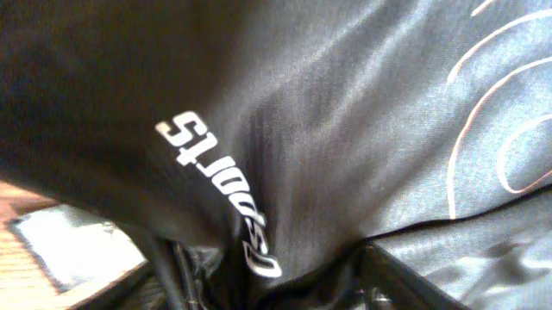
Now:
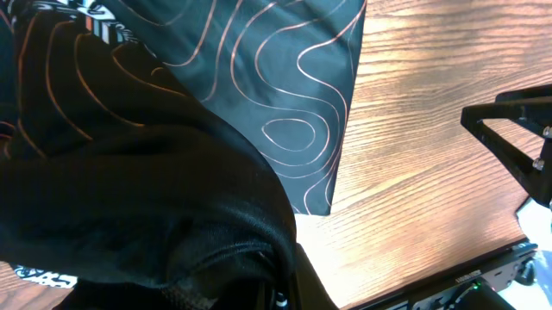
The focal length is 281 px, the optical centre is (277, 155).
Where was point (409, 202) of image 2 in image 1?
out of view
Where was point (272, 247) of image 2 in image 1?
moved
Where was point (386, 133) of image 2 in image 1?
out of view
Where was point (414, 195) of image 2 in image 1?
out of view
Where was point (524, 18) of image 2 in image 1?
out of view
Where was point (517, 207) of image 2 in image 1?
out of view
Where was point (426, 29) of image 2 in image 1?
out of view
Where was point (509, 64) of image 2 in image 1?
out of view
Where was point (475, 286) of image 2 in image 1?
out of view
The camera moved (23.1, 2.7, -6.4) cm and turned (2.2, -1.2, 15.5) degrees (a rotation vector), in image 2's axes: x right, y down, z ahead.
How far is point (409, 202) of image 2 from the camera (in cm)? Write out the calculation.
Match in image 1: out of view, so can't triangulate
Estimated depth ≈ 32.8 cm
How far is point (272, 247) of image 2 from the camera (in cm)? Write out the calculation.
Match in image 1: it moved, so can't triangulate
Estimated depth ≈ 8.0 cm
